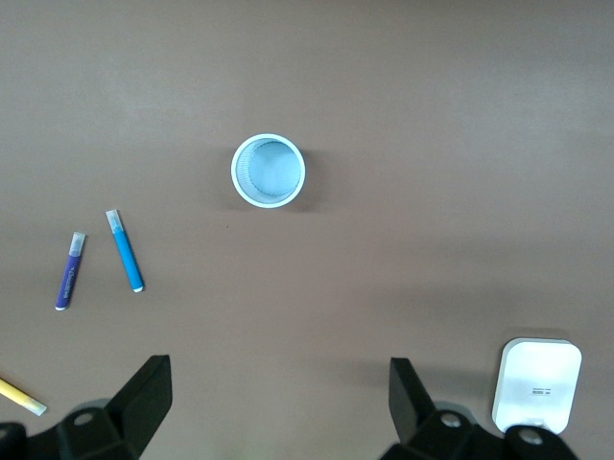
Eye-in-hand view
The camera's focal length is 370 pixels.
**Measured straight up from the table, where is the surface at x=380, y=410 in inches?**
0.0 in.

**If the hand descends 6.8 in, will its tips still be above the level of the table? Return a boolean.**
True.

